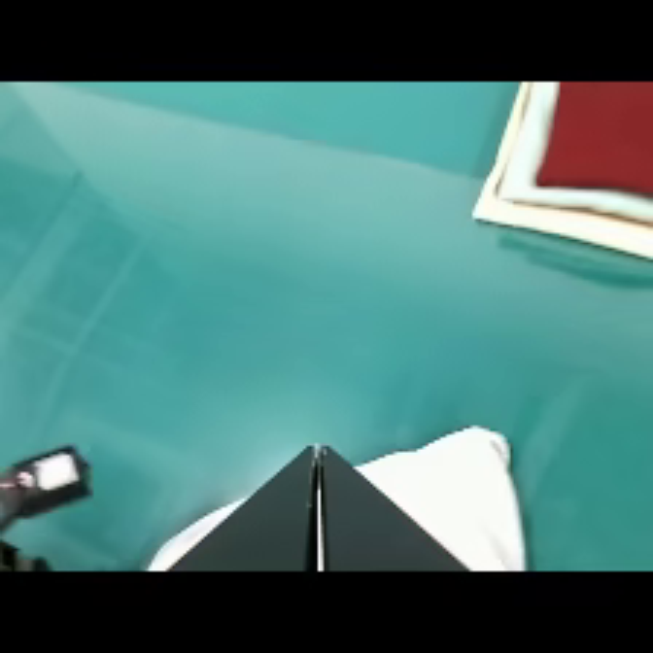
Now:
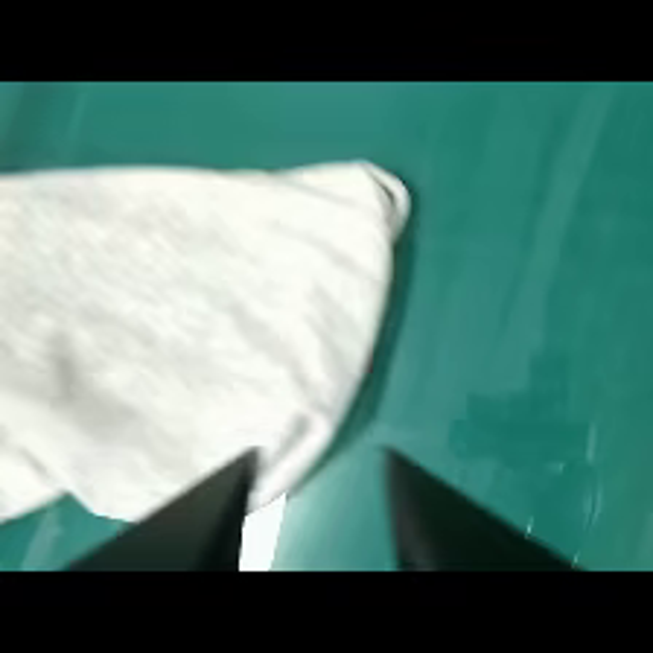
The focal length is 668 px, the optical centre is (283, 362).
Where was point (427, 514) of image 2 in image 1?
on the gripper
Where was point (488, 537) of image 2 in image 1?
on the gripper
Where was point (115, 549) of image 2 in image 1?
on the gripper
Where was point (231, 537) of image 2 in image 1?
on the gripper
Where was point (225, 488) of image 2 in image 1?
on the gripper
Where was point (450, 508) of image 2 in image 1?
on the gripper
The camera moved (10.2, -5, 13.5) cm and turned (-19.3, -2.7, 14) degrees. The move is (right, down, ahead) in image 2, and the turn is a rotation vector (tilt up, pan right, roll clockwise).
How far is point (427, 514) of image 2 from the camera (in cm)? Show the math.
Same point in image 1: it moves with the camera, so can't triangulate
Depth ~ 12.5 cm
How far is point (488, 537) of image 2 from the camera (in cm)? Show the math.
Same point in image 1: it moves with the camera, so can't triangulate
Depth ~ 11.4 cm
